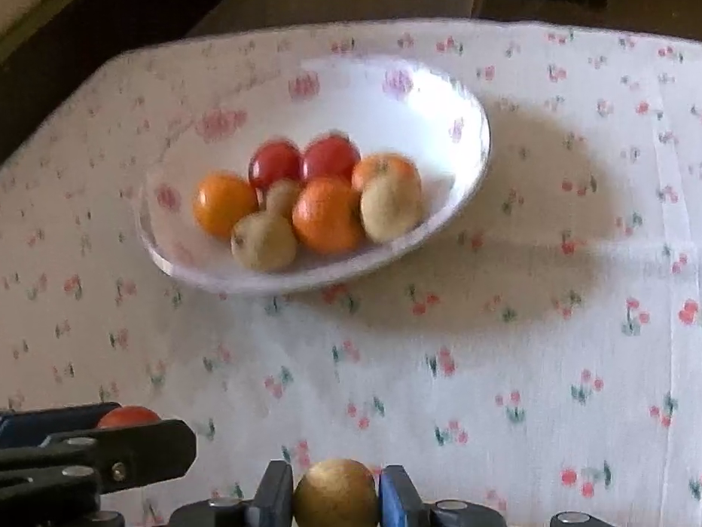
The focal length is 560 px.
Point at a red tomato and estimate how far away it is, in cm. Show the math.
Position in the image: (279, 161)
Edges: (249, 170), (301, 155)
Span in pixels = √((301 - 249)² + (170 - 155)²) = 54 px
Physical span ≈ 2.8 cm
Distance = focal length · physical span / span in pixels = 560 · 2.8 / 54 = 29.0 cm
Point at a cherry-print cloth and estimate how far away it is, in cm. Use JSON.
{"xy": [634, 338], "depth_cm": 21.4}
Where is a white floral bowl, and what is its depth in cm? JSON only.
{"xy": [392, 103], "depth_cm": 31.1}
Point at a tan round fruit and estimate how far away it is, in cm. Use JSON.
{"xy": [337, 508], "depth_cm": 13.3}
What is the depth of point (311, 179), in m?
0.272
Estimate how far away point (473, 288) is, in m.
0.246
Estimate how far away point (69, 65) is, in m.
0.488
